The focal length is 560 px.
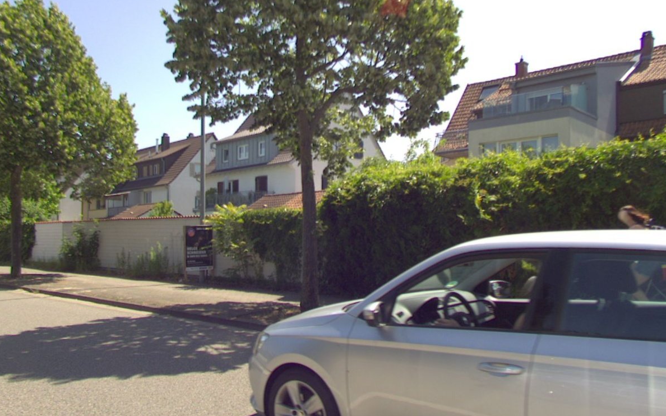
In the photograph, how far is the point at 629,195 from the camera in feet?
28.1

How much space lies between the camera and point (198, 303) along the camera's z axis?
43.6ft

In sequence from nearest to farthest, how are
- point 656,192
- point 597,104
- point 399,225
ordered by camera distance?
1. point 656,192
2. point 399,225
3. point 597,104

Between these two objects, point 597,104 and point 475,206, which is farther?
point 597,104

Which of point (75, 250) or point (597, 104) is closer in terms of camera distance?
point (75, 250)

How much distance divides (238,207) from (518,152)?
62.5ft

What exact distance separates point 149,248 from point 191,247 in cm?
352

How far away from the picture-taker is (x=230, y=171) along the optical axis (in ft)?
136

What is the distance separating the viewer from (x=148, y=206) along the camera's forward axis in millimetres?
52991

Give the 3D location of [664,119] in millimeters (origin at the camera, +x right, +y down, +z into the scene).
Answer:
(15615, -4037, 28104)

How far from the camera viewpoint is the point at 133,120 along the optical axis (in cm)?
1792

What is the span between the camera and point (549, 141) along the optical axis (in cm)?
2458

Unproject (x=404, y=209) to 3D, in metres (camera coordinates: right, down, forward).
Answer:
(1.42, 0.05, 11.40)

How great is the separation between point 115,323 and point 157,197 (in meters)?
42.0

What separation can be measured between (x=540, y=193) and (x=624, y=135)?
74.2 feet

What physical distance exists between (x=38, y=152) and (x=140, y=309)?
6.13 m

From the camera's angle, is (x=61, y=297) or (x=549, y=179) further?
(x=61, y=297)

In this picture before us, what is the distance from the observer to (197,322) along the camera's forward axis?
32.6 ft

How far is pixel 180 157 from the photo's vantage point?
5651cm

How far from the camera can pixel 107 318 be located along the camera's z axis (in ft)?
35.7

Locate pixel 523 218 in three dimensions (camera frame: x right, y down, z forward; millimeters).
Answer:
(3146, 168, 9594)

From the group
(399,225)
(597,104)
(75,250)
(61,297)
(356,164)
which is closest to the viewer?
(399,225)

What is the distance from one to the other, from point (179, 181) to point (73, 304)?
39.4m
